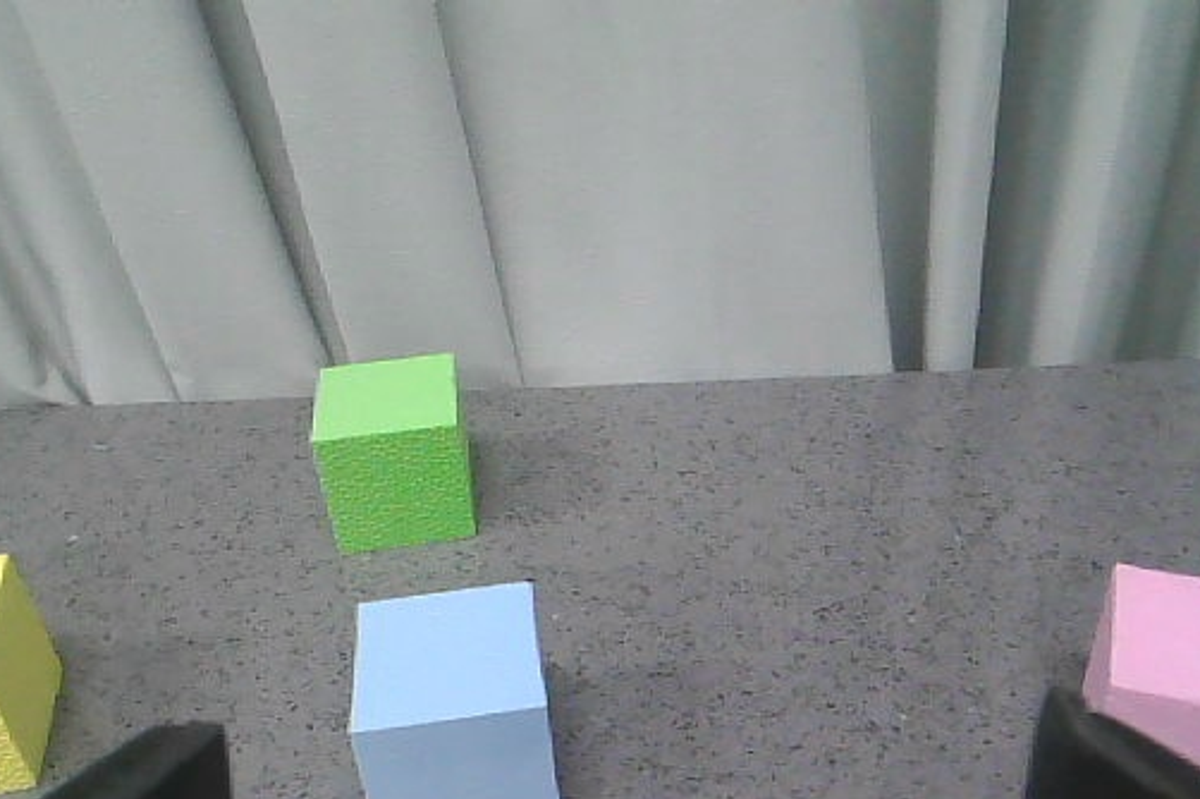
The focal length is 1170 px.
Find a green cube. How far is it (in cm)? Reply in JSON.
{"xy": [388, 431], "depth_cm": 48.4}
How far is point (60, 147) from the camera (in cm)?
56.7
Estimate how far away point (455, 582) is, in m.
0.500
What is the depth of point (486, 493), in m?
0.549
